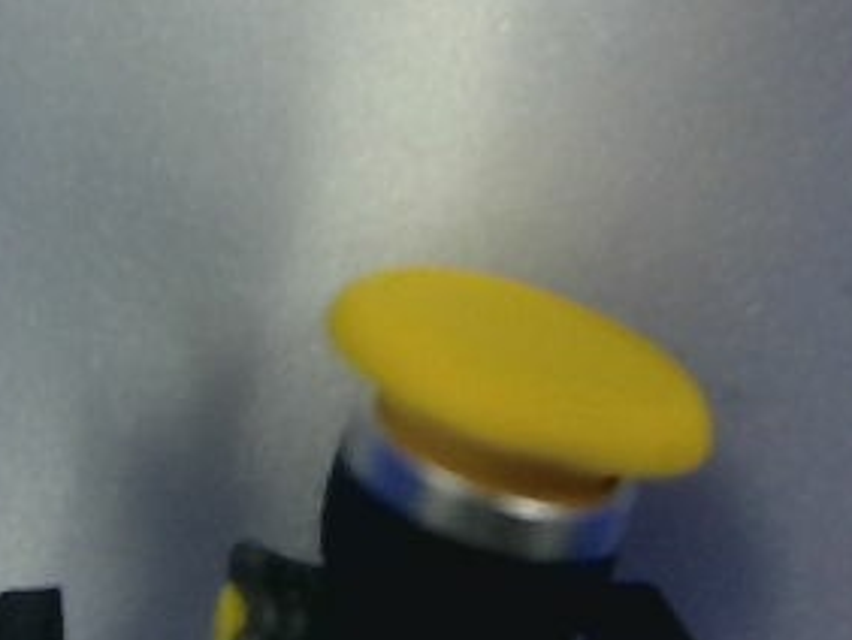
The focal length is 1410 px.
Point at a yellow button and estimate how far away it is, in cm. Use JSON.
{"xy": [512, 384], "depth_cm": 14.4}
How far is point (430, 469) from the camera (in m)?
0.140
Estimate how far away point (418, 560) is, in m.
0.141
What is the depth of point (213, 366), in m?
0.167
